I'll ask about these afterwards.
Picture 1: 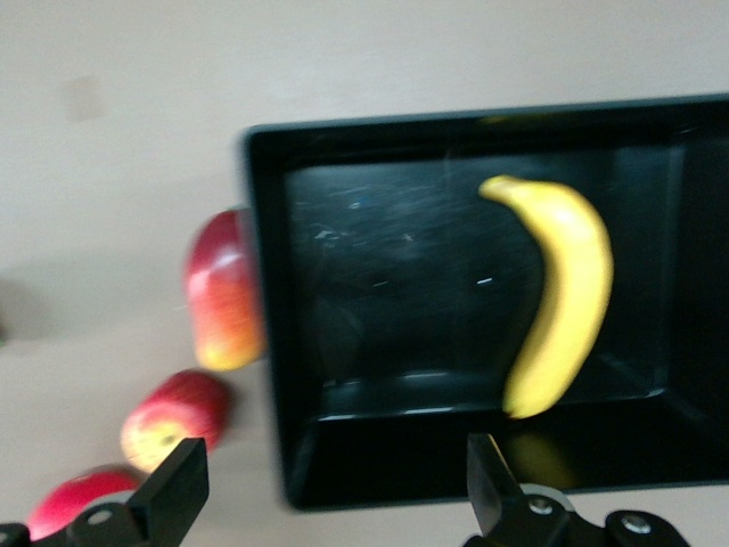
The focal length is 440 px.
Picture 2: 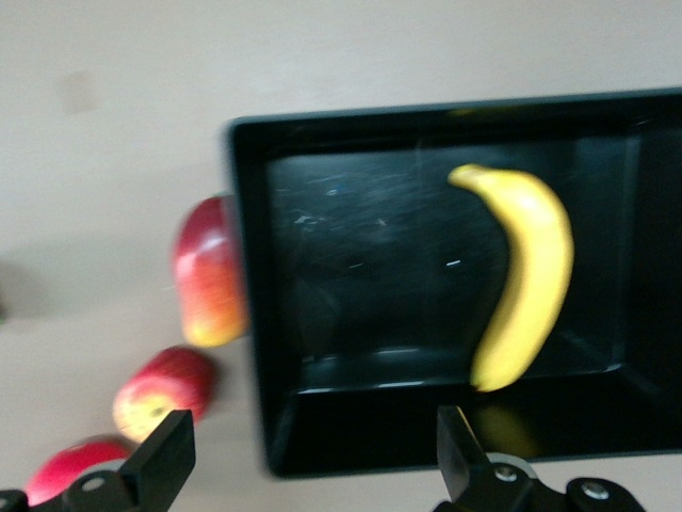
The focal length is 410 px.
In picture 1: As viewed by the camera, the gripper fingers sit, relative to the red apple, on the right.
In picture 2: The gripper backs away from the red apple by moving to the right.
